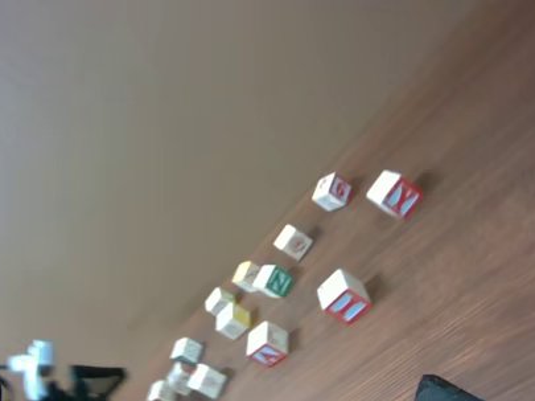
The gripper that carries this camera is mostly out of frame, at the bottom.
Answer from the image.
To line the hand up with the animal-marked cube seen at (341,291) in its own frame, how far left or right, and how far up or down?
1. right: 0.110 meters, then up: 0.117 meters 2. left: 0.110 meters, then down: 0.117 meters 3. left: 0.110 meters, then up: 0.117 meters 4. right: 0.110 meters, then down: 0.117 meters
4
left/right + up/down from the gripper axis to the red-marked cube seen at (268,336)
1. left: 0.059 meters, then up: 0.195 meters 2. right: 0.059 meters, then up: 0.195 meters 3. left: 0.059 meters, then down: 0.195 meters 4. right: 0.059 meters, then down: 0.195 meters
4
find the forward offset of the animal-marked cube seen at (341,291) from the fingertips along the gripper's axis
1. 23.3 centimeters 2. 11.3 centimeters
1
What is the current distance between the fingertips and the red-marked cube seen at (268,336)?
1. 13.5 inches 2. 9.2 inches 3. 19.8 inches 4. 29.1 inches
1
